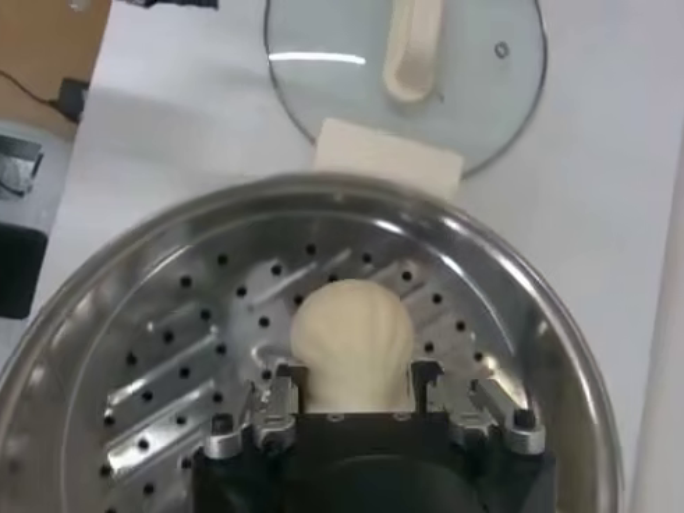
Question: Which one's further back, the surface at <53, 420> or the surface at <500, 223>?
A: the surface at <500, 223> B: the surface at <53, 420>
Answer: A

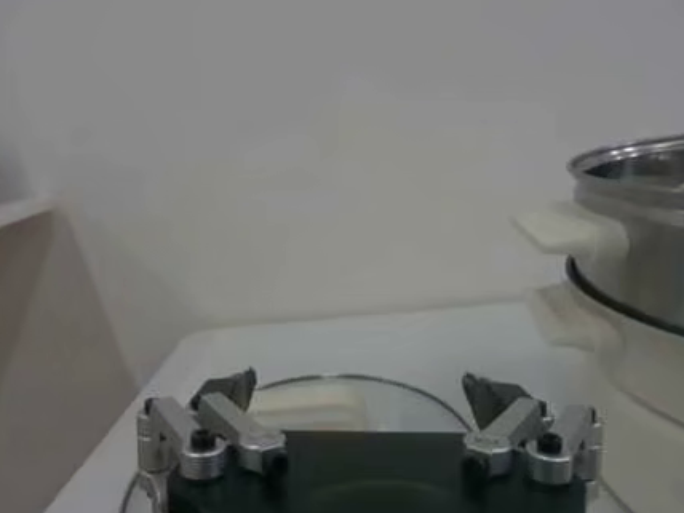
Question: Which one's further back, the surface at <79, 293> or the surface at <539, 51>?
A: the surface at <79, 293> B: the surface at <539, 51>
Answer: A

